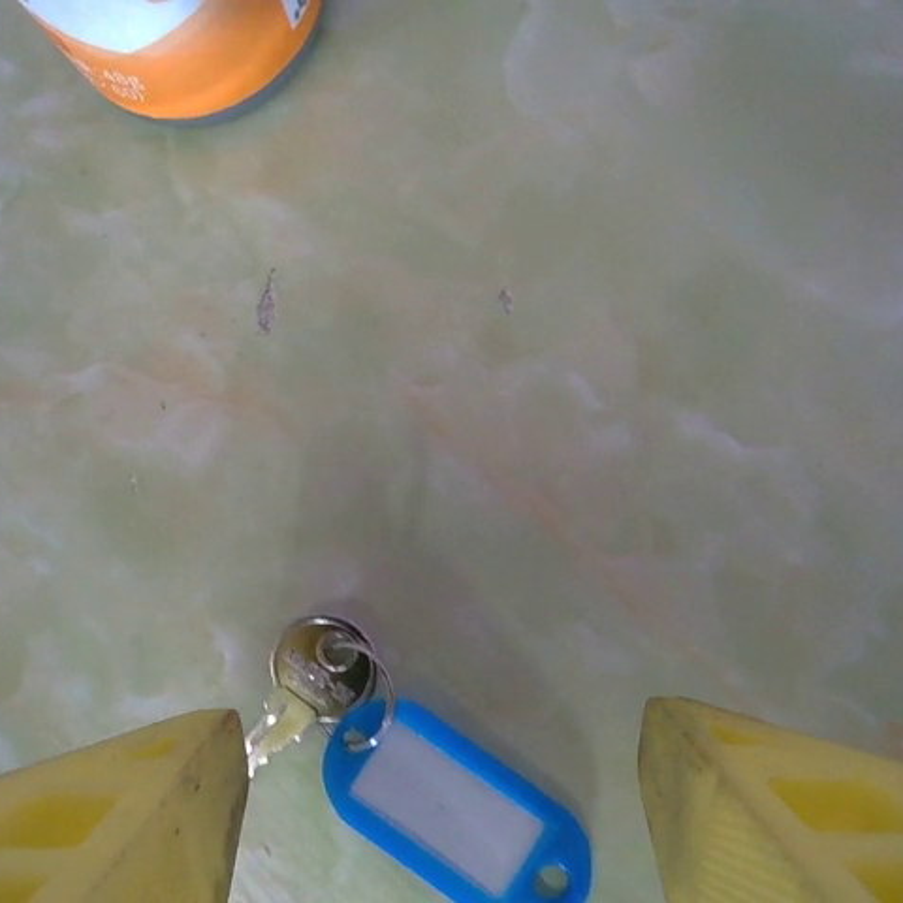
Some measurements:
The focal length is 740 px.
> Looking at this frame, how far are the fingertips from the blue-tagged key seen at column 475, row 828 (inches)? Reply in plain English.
Straight-line range from the fingertips to the blue-tagged key seen at column 475, row 828: 1.4in.
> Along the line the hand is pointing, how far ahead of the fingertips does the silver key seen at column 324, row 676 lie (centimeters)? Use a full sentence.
Depth-wise, along the approach, the silver key seen at column 324, row 676 lies in front of the fingers by 3.0cm.
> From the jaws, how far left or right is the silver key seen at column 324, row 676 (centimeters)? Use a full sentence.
The left/right displacement of the silver key seen at column 324, row 676 relative to the tool tip is 2.0cm to the left.
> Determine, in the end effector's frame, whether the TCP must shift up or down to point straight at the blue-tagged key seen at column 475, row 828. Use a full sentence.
In gripper coordinates, the vertical direction toward the blue-tagged key seen at column 475, row 828 is down.
